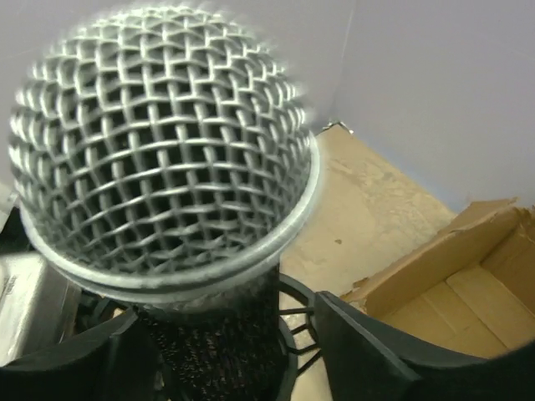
Give the pixel coordinates of the black microphone. It may not be in the frame, in which case answer "NOT_FOUND".
Answer: (161, 150)
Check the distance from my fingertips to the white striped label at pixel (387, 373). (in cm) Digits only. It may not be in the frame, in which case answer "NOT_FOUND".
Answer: NOT_FOUND
